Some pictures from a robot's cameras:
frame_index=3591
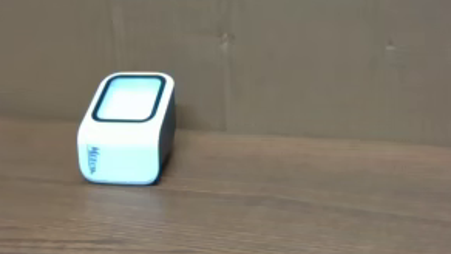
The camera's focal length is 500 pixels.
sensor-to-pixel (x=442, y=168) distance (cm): 55
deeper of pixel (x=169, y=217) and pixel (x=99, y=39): pixel (x=99, y=39)
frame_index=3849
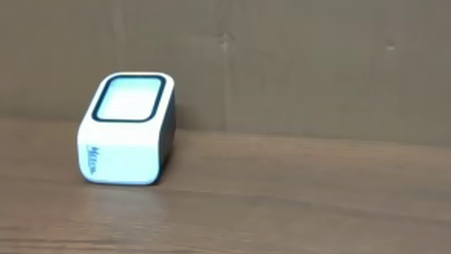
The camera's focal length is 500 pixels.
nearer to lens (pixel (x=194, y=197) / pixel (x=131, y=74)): pixel (x=194, y=197)
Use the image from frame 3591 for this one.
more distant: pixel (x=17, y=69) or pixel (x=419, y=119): pixel (x=17, y=69)
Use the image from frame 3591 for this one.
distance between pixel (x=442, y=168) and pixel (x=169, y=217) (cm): 30
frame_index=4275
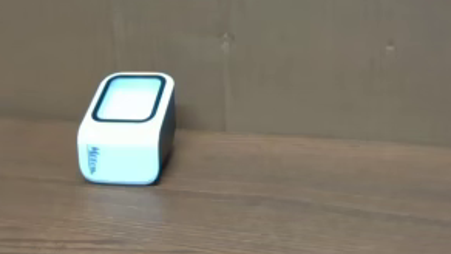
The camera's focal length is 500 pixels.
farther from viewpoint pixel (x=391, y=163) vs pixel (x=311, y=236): pixel (x=391, y=163)
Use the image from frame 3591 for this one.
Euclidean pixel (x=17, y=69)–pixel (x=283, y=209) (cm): 46
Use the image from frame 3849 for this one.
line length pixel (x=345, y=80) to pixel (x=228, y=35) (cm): 15
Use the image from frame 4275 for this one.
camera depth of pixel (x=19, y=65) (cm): 71
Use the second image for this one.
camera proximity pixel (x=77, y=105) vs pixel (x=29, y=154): pixel (x=29, y=154)
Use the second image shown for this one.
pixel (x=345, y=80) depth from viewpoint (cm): 60
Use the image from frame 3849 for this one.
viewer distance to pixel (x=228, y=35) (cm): 62
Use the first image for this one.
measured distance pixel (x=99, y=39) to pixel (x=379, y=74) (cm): 36
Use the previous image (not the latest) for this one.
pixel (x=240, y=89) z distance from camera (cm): 64
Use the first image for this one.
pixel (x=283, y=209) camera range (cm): 48
